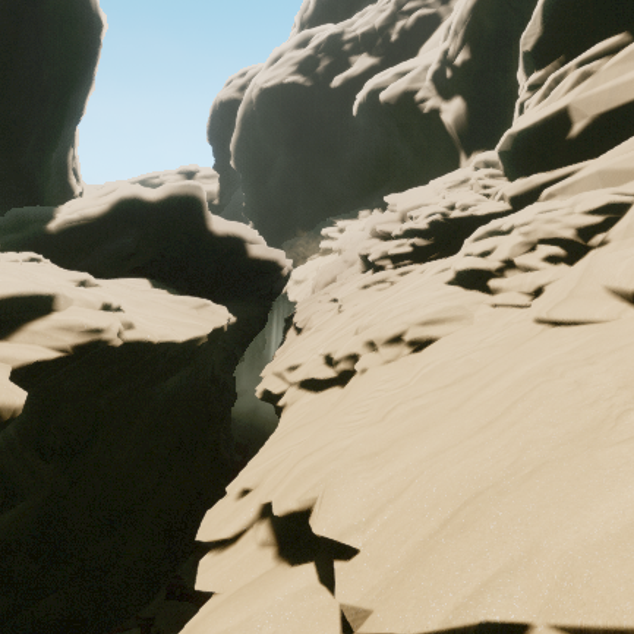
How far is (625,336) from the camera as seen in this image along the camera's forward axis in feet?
20.1

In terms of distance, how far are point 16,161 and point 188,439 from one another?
26.4 meters

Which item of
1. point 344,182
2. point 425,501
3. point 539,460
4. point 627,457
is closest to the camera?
point 627,457

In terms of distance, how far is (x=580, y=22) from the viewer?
563 inches

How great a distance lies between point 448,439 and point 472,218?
12.6m

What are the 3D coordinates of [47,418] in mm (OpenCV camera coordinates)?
(-5485, 2005, 10321)

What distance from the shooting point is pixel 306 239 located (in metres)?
52.6

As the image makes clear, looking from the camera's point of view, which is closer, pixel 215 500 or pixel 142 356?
pixel 142 356

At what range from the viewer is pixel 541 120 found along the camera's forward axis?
14.3 meters

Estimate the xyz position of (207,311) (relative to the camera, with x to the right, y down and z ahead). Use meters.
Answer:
(-3.66, -0.28, 16.26)

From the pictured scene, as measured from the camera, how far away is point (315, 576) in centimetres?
516

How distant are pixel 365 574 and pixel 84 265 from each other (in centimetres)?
2030

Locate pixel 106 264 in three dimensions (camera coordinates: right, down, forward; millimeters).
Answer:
(-9118, -2417, 21060)

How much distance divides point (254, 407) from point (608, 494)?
34.6 meters

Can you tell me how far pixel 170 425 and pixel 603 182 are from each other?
14839mm

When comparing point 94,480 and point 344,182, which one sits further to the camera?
point 344,182

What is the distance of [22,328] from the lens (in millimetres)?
9006

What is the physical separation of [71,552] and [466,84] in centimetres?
3626

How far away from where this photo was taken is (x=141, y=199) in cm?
2210

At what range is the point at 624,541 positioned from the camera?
2.76m

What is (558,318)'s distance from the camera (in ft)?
26.7

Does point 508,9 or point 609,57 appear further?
point 508,9

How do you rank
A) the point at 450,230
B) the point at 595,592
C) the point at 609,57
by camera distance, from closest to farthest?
the point at 595,592
the point at 609,57
the point at 450,230
